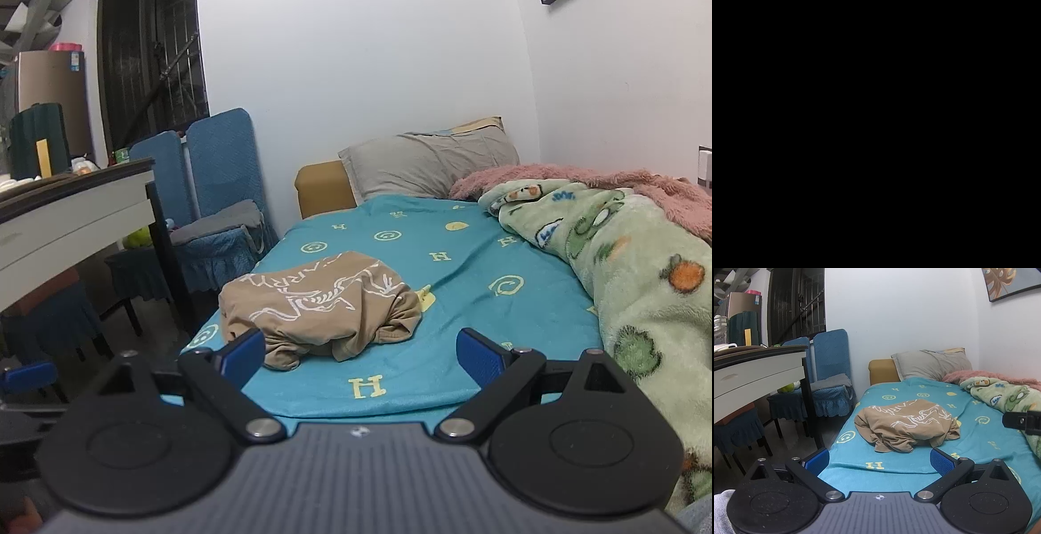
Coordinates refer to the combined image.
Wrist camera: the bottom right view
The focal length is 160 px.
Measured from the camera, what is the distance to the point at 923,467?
0.33 metres

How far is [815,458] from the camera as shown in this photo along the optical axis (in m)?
0.10

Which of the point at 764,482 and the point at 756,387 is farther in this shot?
the point at 756,387

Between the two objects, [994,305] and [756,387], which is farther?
[994,305]

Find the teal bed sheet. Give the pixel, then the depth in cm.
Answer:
(900,467), 34.6 cm

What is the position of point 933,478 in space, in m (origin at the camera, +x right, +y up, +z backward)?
(0.123, -0.169, -0.297)

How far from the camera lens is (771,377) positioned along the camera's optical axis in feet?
1.87

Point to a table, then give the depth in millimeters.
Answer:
(753, 370), 460 millimeters

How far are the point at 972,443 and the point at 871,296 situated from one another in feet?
4.78

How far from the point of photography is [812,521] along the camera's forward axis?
0.04m

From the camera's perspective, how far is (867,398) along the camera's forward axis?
35.74 inches

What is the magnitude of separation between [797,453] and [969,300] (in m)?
2.10

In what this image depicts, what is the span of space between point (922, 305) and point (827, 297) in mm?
948

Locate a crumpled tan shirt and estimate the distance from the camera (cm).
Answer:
[906, 425], 42.6 cm

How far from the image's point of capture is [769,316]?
1.48 meters

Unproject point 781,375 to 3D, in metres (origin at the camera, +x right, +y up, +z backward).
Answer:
(-0.455, 0.131, -0.636)

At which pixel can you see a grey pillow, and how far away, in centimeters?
(931, 364), 118.6 centimeters

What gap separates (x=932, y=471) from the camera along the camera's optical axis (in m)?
0.31

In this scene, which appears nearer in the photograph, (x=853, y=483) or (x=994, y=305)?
(x=853, y=483)

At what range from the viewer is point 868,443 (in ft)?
1.53

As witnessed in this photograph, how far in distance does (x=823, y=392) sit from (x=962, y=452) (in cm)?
102.9
